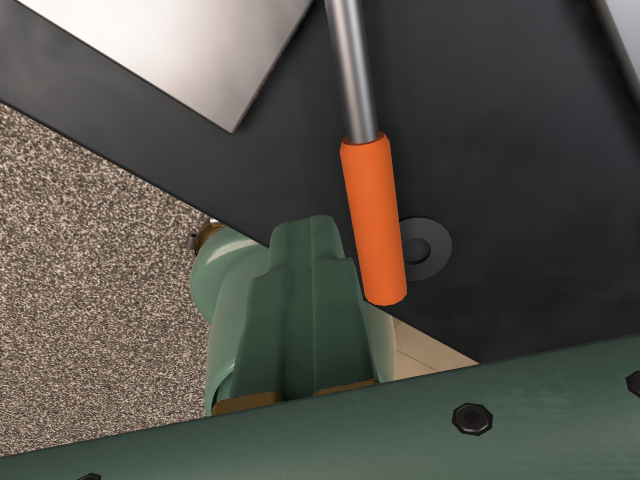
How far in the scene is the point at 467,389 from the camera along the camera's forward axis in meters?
0.060

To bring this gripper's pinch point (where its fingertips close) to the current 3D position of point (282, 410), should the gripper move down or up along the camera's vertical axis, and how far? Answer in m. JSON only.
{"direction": "down", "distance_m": 0.022}

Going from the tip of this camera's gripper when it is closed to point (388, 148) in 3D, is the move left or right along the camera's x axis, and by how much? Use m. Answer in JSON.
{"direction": "right", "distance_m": 0.038}

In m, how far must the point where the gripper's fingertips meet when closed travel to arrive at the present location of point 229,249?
0.797

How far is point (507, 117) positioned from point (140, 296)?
1.235 m

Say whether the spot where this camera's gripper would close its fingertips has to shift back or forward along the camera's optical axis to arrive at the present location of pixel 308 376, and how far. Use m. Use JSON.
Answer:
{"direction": "back", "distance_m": 0.065}

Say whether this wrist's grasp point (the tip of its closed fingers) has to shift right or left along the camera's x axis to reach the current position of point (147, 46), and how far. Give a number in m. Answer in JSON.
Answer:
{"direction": "left", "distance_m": 0.079}

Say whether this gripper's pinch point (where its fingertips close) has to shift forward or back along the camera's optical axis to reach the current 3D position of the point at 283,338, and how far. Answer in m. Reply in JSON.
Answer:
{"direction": "back", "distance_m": 0.055}

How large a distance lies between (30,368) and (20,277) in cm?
34.9

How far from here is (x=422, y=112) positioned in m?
0.251

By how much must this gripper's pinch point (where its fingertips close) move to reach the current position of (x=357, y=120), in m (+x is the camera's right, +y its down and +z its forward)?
(0.022, -0.059, 0.074)

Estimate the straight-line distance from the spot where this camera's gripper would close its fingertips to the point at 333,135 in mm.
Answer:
120

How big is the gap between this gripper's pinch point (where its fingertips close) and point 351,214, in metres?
0.110

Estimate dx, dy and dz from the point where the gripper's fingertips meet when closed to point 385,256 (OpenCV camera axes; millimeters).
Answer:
(40, 8, 109)

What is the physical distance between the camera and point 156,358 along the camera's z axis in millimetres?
1426

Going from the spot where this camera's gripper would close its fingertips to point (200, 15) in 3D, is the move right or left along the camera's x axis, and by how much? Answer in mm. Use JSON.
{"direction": "left", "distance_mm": 52}

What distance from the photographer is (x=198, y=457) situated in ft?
0.201

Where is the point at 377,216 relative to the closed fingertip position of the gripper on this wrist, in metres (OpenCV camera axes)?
(0.034, -0.014, 0.096)

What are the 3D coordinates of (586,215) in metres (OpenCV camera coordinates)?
(0.160, -0.015, 0.282)

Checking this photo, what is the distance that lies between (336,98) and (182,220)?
1.006 m
